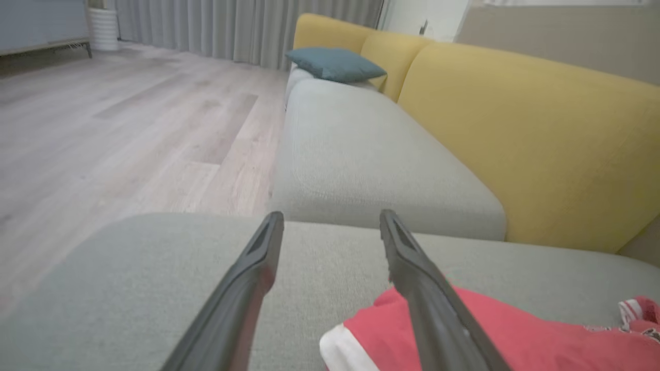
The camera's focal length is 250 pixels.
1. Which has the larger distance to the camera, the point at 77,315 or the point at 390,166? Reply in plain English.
The point at 390,166.
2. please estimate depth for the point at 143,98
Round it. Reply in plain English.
Depth: 157 centimetres.
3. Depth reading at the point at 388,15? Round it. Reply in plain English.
Maybe 273 centimetres.
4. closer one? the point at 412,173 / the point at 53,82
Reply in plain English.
Looks like the point at 412,173.
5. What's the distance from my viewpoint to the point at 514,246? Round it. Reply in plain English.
Roughly 43 centimetres from the viewpoint.
